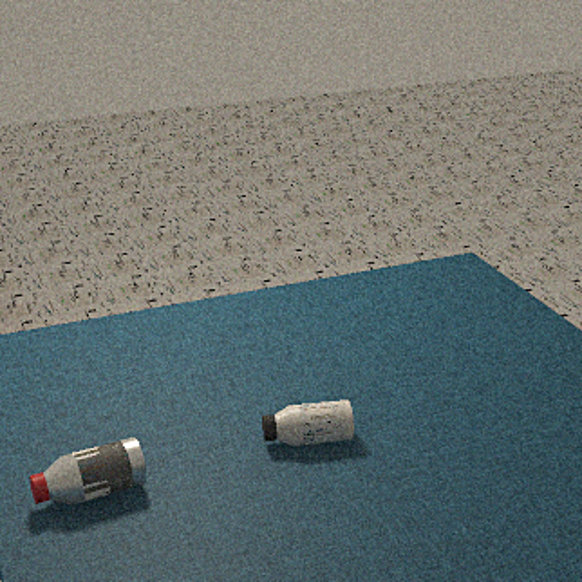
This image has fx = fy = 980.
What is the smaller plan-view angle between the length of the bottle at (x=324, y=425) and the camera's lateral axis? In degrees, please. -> Roughly 10 degrees.
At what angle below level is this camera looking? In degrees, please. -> Roughly 26 degrees.
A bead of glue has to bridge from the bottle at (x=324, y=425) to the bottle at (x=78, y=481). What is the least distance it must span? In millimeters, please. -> Roughly 145 millimetres.
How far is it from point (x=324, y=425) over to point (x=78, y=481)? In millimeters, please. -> Roughly 279 millimetres.
